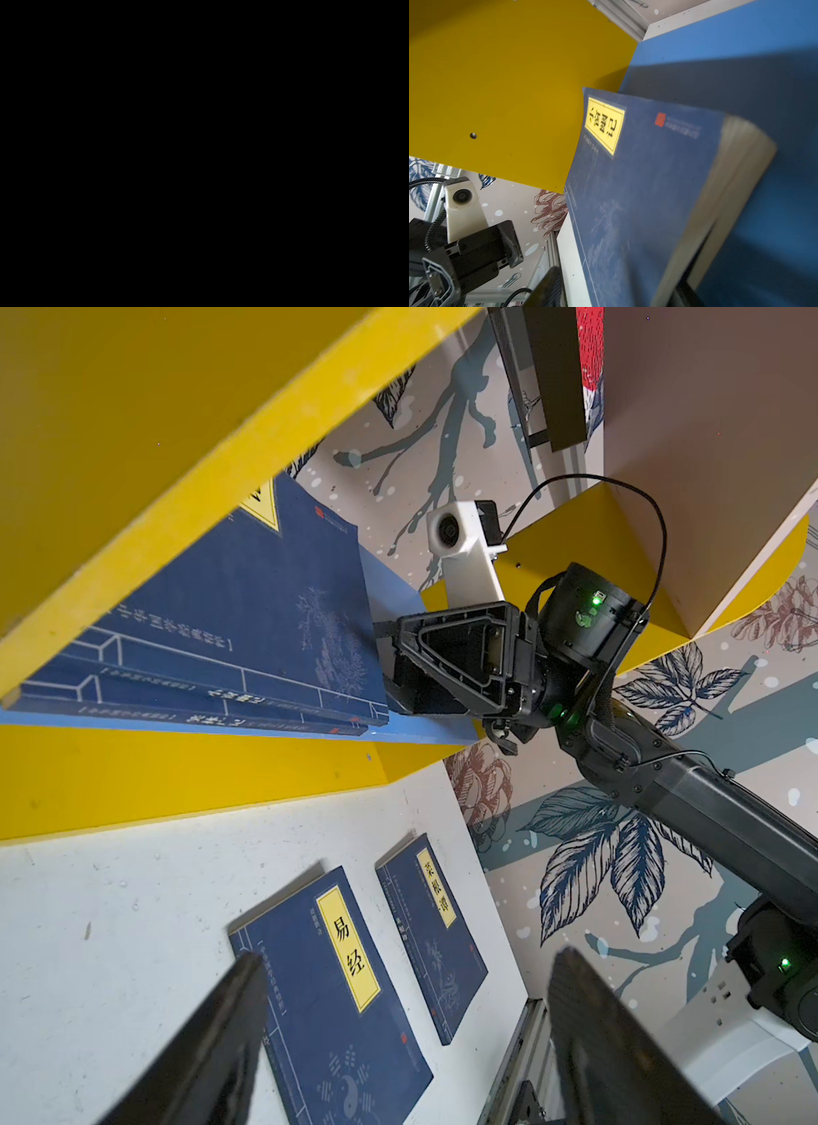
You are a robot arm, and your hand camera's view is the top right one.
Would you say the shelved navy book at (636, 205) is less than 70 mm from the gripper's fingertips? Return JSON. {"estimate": true}
